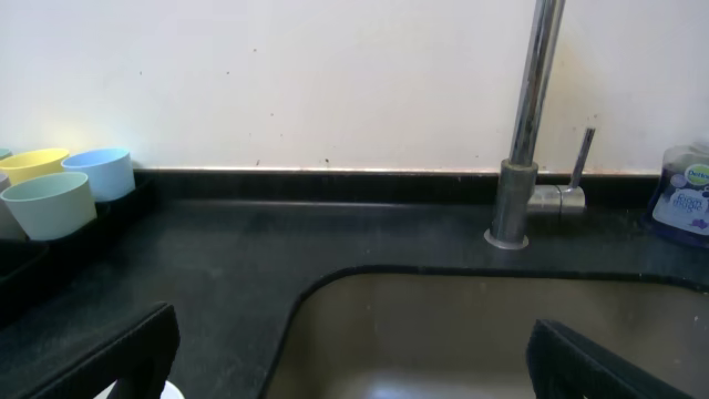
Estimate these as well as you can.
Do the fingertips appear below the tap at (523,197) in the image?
Yes
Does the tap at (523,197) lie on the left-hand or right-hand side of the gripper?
Right
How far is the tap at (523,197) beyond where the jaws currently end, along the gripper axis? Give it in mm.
269 millimeters
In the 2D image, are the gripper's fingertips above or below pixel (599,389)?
Above
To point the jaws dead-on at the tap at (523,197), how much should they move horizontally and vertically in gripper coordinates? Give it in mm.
Right: 173 millimeters, down: 98 millimeters
